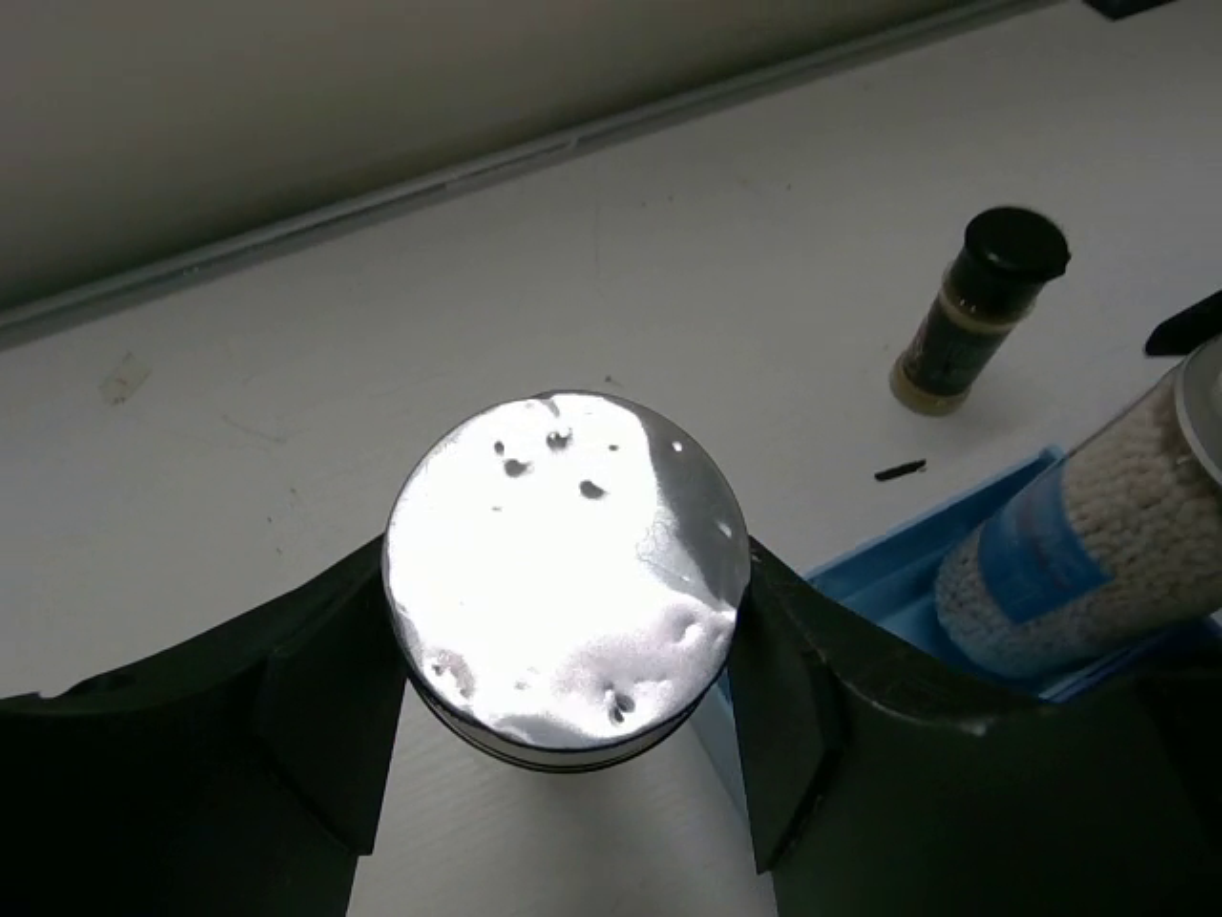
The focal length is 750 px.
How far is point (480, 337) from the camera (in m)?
0.41
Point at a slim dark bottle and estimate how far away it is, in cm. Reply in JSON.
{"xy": [1016, 249], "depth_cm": 30.1}
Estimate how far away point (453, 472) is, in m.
0.12
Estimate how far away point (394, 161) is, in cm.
49.8
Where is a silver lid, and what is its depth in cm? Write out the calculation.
Position in the image: (566, 564)
Endpoints: (396, 624), (745, 536)
Size in the image = √((745 − 396)² + (624 − 536)²) = 360 px
True size ≈ 5.5 cm
Distance from the camera = focal length × true size / size in the image = 750 × 5.5 / 360 = 11.5 cm
